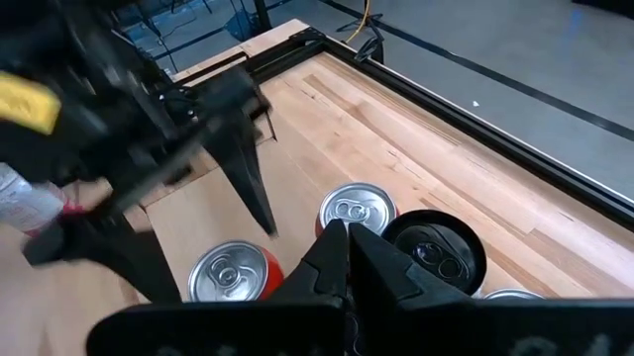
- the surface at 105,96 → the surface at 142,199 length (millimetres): 77
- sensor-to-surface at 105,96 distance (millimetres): 167
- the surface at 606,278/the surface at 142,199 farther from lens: surface at 606,278
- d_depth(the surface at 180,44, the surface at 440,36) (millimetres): 468
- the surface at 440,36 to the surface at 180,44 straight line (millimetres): 2143
